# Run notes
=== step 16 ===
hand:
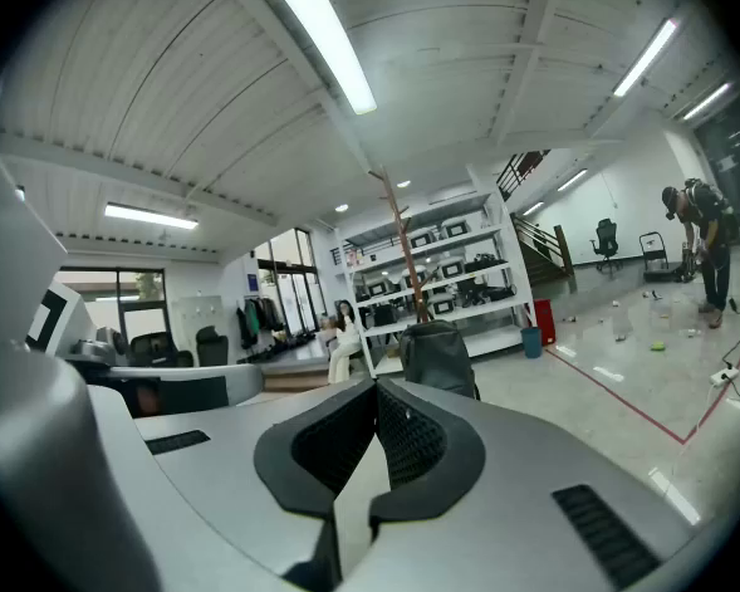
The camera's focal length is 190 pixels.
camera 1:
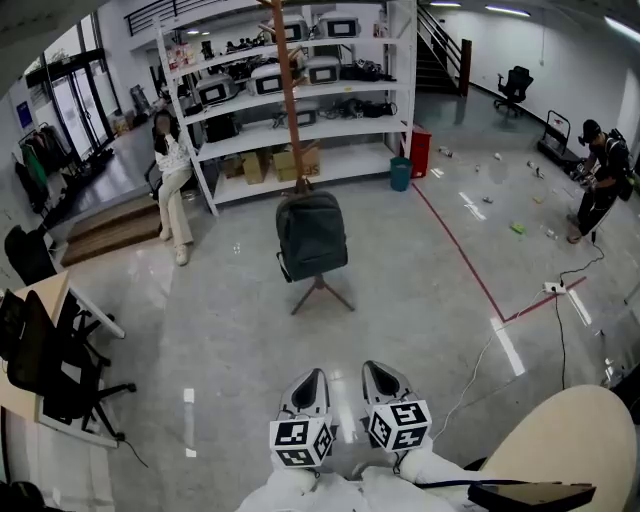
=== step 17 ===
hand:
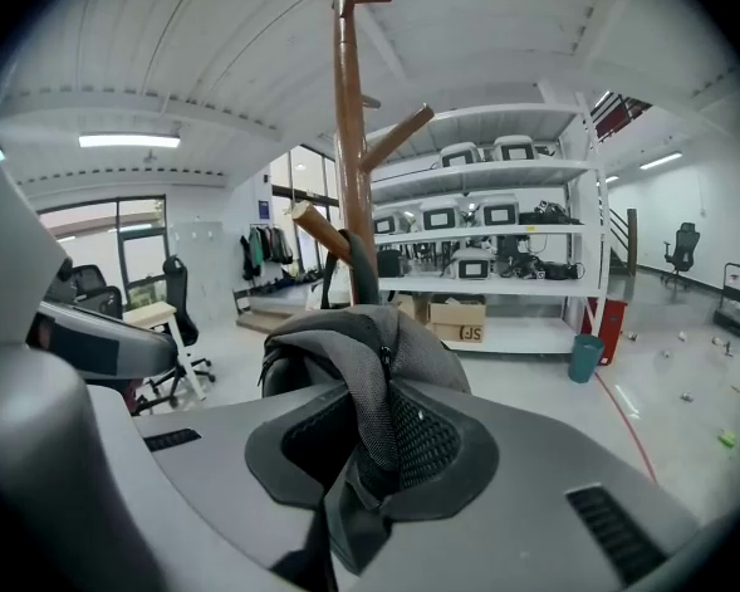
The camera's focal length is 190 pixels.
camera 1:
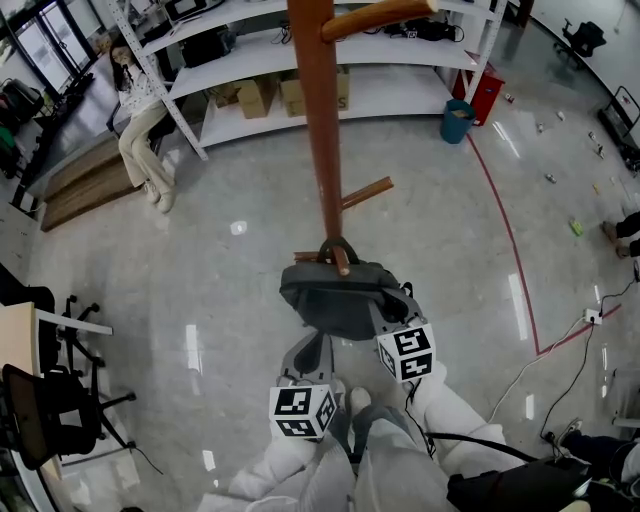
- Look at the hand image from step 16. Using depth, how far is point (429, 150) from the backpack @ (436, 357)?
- They're about 2.80 metres apart.
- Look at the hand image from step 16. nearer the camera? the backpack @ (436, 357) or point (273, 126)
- The backpack @ (436, 357) is closest.
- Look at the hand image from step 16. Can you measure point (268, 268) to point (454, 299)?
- I'd say 5.20 metres.
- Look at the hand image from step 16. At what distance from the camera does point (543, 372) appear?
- 1.23 metres.
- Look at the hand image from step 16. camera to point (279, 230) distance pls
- That's 3.17 metres.
